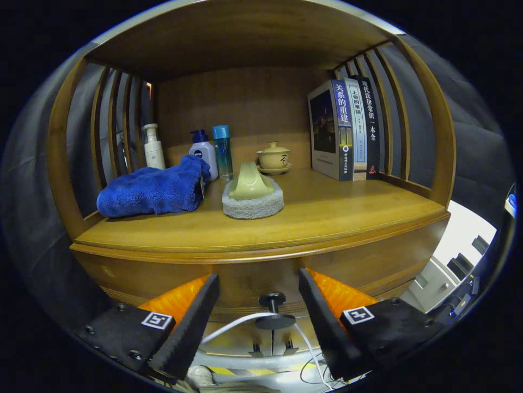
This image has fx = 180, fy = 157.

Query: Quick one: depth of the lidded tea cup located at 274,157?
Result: The depth is 0.403m.
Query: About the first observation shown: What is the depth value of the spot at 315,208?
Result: About 0.213m.
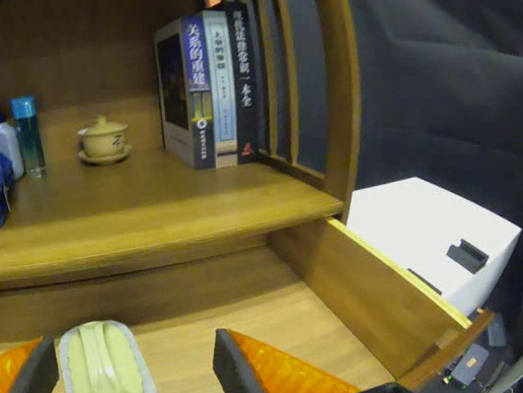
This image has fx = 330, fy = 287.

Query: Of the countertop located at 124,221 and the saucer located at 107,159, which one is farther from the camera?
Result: The saucer, I'd say.
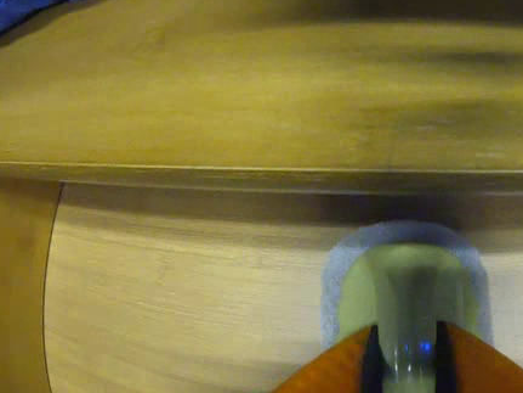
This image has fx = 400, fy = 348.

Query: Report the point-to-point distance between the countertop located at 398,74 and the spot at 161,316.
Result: It's about 0.167m.
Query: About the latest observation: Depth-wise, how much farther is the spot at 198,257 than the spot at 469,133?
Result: It's 0.116m farther away.
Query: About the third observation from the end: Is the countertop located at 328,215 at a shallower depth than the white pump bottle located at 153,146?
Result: yes
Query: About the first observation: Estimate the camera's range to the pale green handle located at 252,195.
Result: It's 0.198m away.
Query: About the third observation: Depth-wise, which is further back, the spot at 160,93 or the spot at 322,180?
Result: The spot at 160,93 sits farther back.
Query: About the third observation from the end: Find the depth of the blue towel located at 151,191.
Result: Maybe 0.204m.
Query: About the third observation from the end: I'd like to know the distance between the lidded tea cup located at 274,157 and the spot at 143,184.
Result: Close to 0.286m.
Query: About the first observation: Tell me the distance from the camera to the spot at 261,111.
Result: Around 0.440m.
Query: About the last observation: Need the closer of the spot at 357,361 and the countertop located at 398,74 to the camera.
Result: That's the countertop located at 398,74.
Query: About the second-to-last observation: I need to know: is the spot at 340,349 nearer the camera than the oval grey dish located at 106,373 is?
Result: no
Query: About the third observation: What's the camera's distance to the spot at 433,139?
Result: Looks like 0.078m.
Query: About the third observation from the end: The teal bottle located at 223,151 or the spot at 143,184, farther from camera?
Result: The teal bottle located at 223,151.
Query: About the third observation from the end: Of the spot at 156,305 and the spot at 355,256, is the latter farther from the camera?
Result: yes
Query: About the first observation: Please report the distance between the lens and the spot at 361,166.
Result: 0.323m or so.
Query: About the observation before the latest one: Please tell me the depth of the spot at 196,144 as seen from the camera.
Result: 0.454m.
